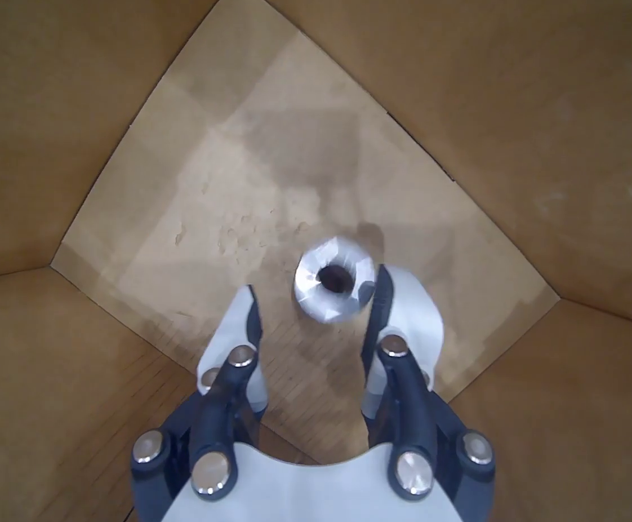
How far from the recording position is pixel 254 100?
0.544 feet

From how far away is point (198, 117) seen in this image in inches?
6.62

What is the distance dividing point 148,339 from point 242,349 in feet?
0.455

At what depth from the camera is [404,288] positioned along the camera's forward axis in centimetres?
9.8

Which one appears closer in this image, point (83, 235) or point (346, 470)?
point (346, 470)

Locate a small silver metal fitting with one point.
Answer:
(333, 286)

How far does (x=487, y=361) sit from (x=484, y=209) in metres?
0.108

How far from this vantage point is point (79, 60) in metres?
0.115

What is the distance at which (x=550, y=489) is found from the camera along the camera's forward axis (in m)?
0.113

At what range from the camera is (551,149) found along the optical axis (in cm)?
9.1

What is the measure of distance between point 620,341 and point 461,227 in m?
0.104

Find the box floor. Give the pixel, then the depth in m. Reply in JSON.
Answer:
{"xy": [243, 163], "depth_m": 0.172}

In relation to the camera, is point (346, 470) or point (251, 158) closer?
point (346, 470)

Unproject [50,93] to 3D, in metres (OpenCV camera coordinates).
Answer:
(-0.114, -0.071, 0.115)

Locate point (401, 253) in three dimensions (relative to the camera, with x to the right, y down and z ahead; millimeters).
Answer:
(57, -3, 178)

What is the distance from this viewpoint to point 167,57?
0.152 metres

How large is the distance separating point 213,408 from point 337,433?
164 mm

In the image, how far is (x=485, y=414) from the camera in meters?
0.169

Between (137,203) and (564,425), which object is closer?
(564,425)
